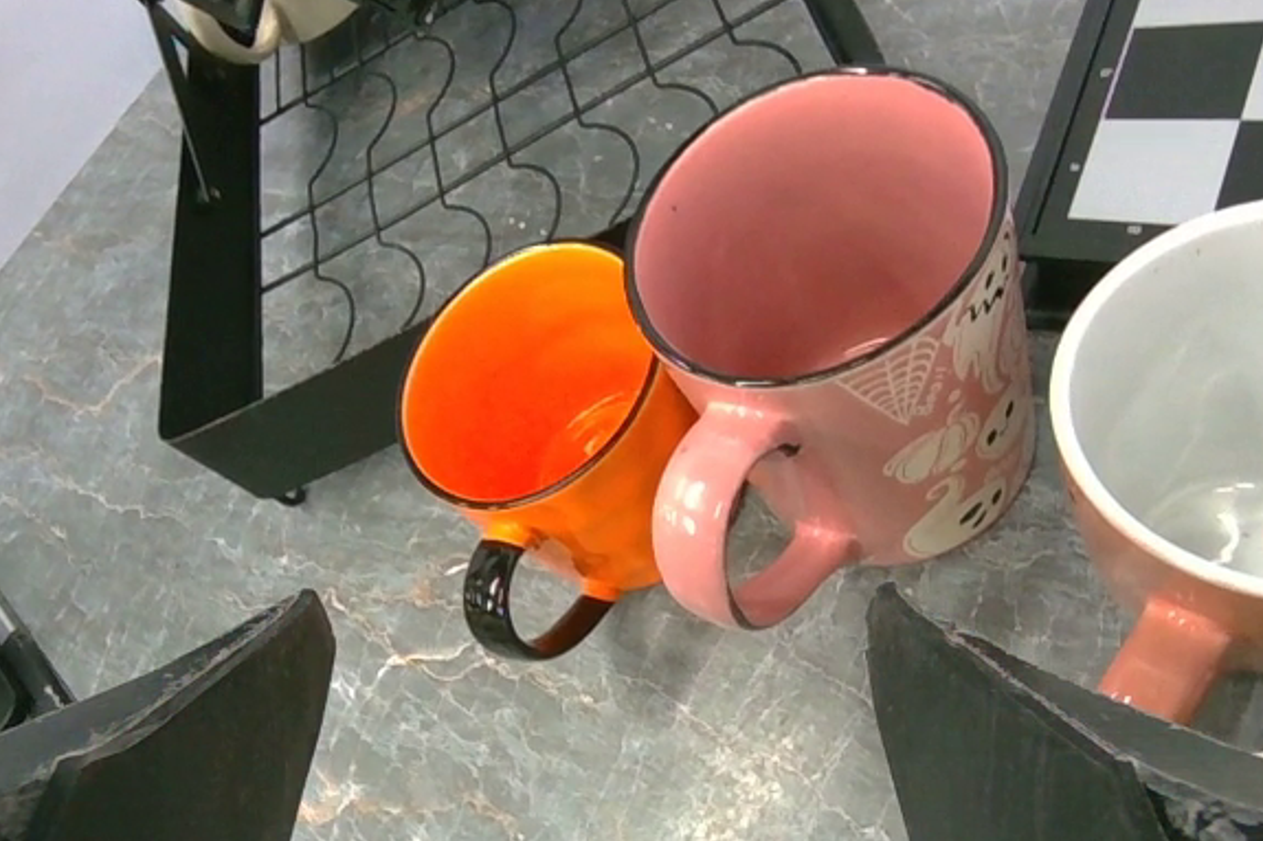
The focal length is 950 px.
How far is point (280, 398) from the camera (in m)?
0.333
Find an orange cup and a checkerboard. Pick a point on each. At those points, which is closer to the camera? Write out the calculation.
Orange cup: pixel (543, 409), depth ≈ 32.6 cm
Checkerboard: pixel (1253, 86), depth ≈ 26.4 cm
Depths: 26.4 < 32.6
Closer: checkerboard
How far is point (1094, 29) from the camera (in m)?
0.295
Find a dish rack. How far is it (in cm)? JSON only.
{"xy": [457, 139], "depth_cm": 47.1}
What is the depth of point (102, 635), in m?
0.439
